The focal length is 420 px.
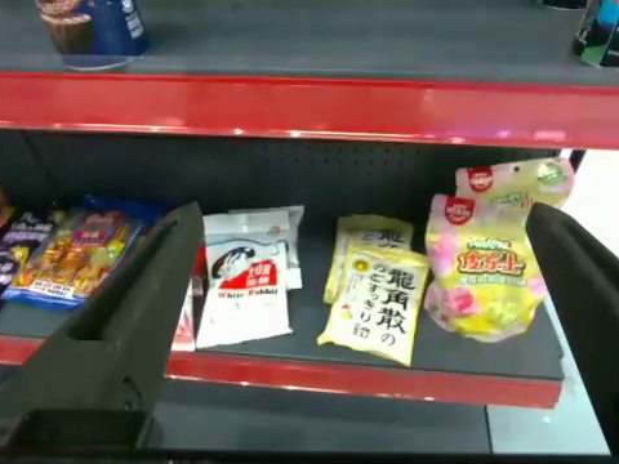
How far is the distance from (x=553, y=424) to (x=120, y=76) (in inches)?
47.11

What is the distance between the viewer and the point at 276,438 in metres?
0.909

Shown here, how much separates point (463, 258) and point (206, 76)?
39.0cm

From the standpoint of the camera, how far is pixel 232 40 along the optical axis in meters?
0.342

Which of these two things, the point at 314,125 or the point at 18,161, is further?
the point at 18,161

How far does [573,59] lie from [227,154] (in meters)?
0.538

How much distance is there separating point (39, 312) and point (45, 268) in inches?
2.81

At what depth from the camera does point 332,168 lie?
70.6 cm

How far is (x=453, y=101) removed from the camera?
0.275 m

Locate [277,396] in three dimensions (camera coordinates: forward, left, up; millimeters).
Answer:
(961, 69, -372)

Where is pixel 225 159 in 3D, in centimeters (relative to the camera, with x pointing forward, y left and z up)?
(72.6, 14.1, 12.3)

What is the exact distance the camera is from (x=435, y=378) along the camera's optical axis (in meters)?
0.574

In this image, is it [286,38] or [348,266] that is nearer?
[286,38]

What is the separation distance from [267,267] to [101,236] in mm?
310

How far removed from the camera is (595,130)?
0.271m

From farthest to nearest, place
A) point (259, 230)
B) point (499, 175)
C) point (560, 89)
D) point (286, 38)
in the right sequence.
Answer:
point (259, 230)
point (499, 175)
point (286, 38)
point (560, 89)

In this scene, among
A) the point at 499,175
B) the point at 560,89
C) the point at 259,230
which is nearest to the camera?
the point at 560,89

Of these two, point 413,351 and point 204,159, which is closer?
point 413,351

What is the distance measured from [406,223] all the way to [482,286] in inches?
8.94

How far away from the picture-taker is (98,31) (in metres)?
0.287

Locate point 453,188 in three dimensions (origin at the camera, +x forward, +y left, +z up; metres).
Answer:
(0.704, -0.244, 0.072)

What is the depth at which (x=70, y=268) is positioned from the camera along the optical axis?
0.704 metres

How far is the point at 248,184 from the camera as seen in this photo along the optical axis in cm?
75.9
